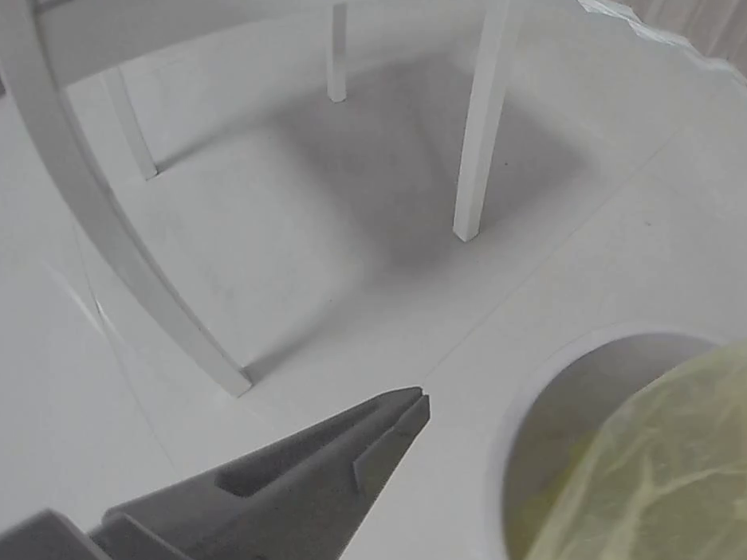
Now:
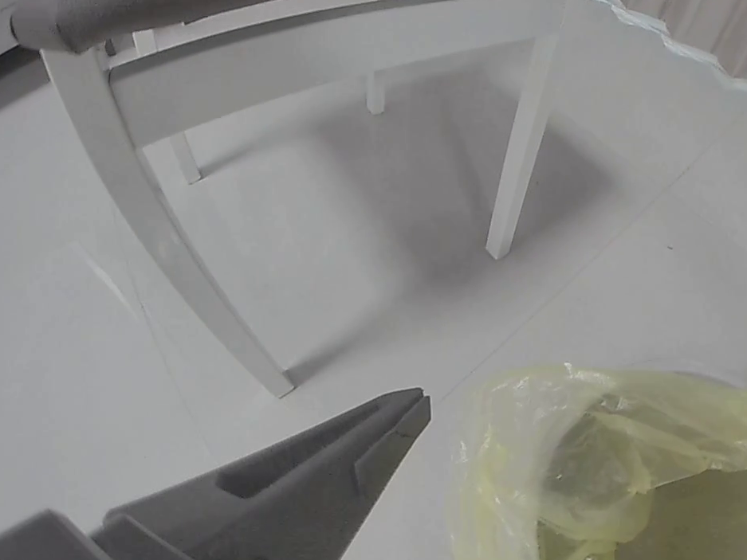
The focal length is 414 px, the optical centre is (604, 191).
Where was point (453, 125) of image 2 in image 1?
[417, 110]
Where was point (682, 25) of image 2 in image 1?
[651, 7]
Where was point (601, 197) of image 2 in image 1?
[573, 177]
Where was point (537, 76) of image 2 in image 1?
[494, 32]
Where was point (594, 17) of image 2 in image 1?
[559, 4]
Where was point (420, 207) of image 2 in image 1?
[384, 192]
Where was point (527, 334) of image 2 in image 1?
[501, 318]
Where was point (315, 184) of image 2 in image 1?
[274, 174]
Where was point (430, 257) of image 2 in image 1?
[395, 243]
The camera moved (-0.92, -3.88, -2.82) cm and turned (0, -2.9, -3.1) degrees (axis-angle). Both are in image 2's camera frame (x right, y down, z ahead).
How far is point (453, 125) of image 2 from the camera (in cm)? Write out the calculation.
Same point in image 1: (417, 110)
Lens distortion: too large to triangulate
Estimated depth ≈ 74.4 cm
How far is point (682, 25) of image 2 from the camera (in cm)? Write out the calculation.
Same point in image 1: (651, 7)
Lens distortion: too large to triangulate
Estimated depth ≈ 133.8 cm
